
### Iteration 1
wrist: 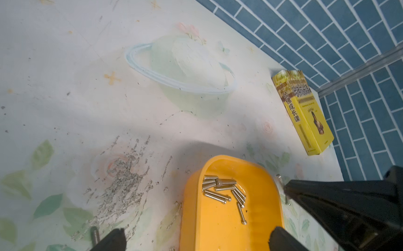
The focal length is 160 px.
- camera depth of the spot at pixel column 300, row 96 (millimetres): 542

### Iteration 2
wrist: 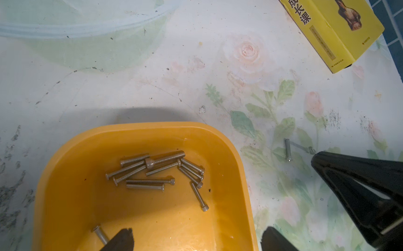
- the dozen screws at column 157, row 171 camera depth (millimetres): 182
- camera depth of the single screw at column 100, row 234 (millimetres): 149

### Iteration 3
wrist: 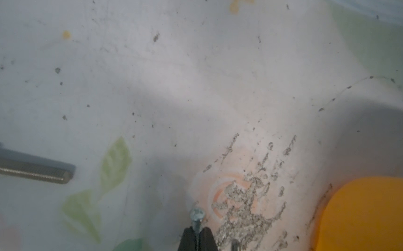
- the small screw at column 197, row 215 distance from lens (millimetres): 98
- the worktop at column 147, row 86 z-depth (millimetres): 101
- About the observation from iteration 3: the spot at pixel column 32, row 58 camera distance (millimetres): 91
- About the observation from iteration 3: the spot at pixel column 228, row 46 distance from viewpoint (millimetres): 113
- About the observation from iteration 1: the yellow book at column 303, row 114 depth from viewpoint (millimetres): 500
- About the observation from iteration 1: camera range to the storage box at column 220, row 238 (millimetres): 241
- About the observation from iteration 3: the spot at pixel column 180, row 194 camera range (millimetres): 98
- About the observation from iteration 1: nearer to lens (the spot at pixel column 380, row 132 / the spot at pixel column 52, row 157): spot at pixel column 52, row 157
